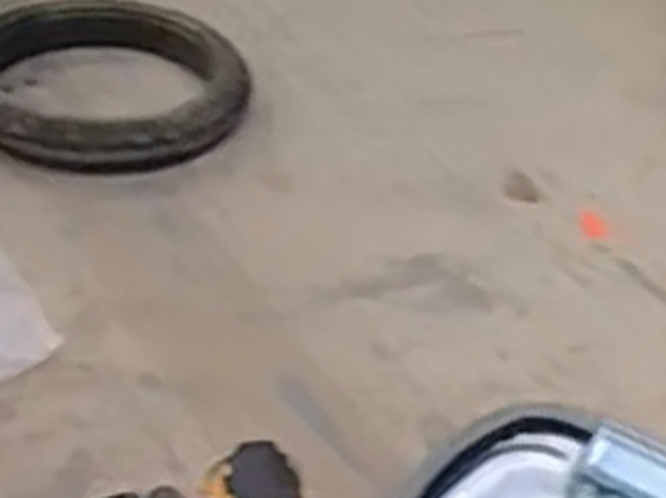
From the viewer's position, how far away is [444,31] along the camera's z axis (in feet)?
6.370

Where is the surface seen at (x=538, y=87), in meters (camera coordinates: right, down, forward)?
(0.275, -0.217, 1.811)

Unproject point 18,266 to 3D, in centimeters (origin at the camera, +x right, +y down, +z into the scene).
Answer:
(-31.2, 1.7, 131.6)

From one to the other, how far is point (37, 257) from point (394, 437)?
40.2cm

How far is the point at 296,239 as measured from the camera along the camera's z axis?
141.9cm

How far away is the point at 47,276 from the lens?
131.2 cm

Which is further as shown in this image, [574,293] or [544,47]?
[544,47]

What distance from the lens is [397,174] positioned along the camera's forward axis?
1.545m

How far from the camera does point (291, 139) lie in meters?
1.578

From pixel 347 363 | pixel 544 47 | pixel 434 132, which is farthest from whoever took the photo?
pixel 544 47

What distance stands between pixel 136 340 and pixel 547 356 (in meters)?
0.402

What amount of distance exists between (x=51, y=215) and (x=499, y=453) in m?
0.533

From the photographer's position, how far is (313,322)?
4.348 ft

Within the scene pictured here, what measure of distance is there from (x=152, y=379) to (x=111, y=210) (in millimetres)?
230

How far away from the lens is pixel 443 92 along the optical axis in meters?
1.751

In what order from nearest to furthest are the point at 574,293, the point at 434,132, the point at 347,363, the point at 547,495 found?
the point at 547,495 → the point at 347,363 → the point at 574,293 → the point at 434,132

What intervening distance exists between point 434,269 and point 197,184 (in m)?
0.276

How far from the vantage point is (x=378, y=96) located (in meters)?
1.713

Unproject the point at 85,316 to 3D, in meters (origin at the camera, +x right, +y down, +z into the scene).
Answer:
(-0.241, 0.066, 1.296)

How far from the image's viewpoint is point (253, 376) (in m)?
1.267

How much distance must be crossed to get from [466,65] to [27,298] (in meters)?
0.794

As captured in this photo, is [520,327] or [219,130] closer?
[520,327]

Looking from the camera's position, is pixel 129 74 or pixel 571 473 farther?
pixel 129 74
